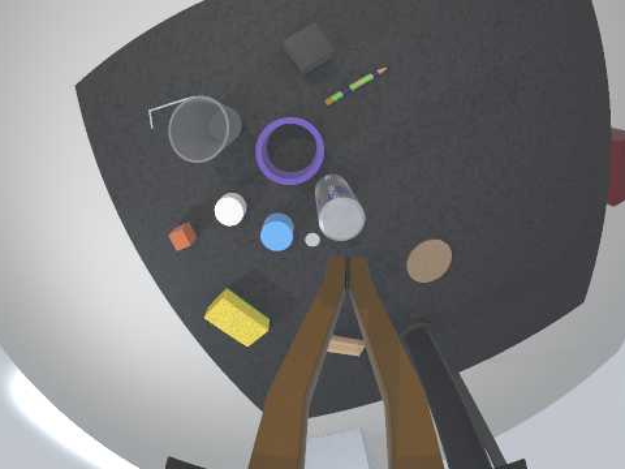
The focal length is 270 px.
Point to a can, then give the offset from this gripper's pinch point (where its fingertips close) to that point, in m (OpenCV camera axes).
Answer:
[337,209], offset (0.006, -0.047, 0.131)

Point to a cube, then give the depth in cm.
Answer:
[309, 48], 29.5 cm

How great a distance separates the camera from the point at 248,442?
201.5 cm

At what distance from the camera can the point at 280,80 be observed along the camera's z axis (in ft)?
1.161

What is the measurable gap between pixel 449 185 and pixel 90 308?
6.543 feet

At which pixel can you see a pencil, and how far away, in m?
(354, 86), 0.352 m

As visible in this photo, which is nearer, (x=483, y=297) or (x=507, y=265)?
(x=507, y=265)

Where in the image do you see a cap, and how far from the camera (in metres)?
(231, 209), 0.407 metres

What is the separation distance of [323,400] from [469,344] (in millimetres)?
430

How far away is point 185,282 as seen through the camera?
0.489m

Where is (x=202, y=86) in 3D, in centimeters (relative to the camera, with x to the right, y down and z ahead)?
(-17.3, -22.0, 35.1)

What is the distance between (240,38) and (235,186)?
0.762ft

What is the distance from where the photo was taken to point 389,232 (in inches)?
18.06

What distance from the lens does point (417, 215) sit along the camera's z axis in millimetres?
447

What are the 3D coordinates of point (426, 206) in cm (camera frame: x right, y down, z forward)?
(19.6, -4.9, 44.0)

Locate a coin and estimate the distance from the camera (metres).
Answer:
(311, 239), 0.457 metres

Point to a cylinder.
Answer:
[277, 232]

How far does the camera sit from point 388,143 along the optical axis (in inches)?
15.59

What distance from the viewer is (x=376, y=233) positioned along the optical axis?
1.506 ft

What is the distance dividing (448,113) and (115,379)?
2658mm

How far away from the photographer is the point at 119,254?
1178 millimetres

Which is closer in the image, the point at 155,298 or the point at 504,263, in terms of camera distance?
the point at 504,263

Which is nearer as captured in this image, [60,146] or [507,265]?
[507,265]
